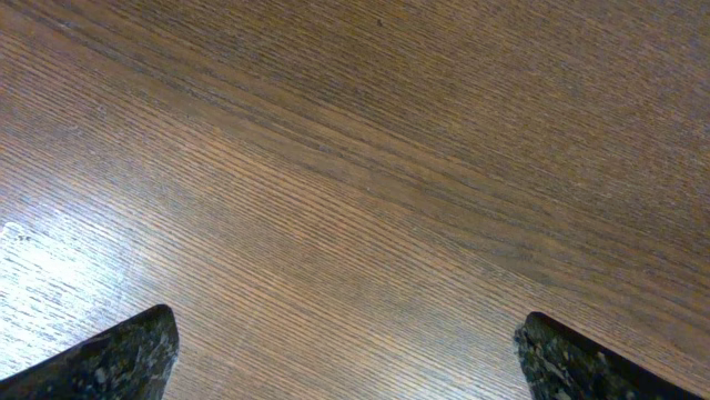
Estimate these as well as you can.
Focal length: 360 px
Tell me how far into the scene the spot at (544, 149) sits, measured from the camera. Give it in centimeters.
16.7 cm.

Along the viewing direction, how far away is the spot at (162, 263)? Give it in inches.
6.8 in.

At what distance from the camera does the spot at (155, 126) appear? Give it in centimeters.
17.1 cm.

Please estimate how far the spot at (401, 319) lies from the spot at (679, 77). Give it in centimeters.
17.0 cm.

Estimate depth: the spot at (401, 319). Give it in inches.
6.7 in.

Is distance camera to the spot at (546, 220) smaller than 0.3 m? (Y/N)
Y.

